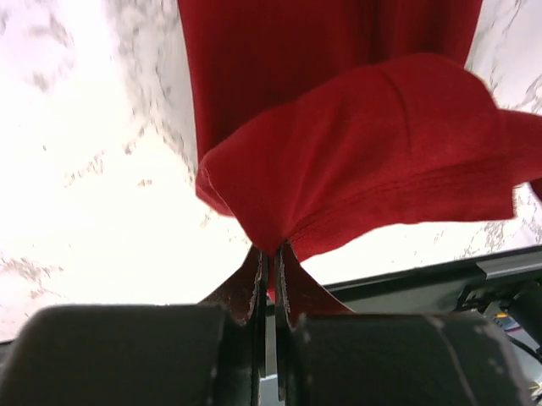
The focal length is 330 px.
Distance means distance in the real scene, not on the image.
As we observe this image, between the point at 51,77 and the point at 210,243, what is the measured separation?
15.1cm

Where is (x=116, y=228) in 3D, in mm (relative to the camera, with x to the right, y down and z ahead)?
(-114, 17, 237)

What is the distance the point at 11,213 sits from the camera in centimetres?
21.1

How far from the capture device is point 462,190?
0.449 feet

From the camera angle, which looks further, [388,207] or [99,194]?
[99,194]

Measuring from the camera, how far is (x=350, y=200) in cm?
14.0

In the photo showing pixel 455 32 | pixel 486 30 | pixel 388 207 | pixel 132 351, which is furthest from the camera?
pixel 486 30

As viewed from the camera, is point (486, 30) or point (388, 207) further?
point (486, 30)

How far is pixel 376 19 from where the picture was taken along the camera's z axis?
19.1 centimetres

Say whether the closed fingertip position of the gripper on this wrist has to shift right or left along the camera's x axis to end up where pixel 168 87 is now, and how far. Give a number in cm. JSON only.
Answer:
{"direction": "left", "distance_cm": 6.0}

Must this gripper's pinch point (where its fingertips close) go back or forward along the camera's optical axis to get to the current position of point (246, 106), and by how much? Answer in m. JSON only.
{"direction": "forward", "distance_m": 0.044}

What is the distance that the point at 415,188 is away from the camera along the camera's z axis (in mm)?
138

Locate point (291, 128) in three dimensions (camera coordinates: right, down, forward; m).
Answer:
(0.006, -0.030, 0.130)

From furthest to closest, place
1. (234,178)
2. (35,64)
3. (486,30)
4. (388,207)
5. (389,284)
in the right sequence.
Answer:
(389,284)
(486,30)
(35,64)
(388,207)
(234,178)

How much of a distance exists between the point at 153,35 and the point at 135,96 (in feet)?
0.115

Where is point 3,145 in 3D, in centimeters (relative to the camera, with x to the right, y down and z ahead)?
(-15.4, -3.4, 18.6)

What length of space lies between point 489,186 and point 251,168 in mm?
96

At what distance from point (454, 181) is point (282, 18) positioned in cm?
12.2

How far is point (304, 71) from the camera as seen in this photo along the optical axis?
0.192 meters

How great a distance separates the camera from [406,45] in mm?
197

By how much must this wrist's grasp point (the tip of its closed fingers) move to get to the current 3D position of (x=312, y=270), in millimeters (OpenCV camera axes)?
(36, 44, 168)

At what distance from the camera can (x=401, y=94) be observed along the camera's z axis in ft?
0.412

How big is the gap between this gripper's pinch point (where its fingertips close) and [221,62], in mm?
104

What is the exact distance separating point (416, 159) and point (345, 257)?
0.201 m

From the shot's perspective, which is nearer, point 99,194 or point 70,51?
point 70,51

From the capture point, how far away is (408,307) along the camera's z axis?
400 millimetres

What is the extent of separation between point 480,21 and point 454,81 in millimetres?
127
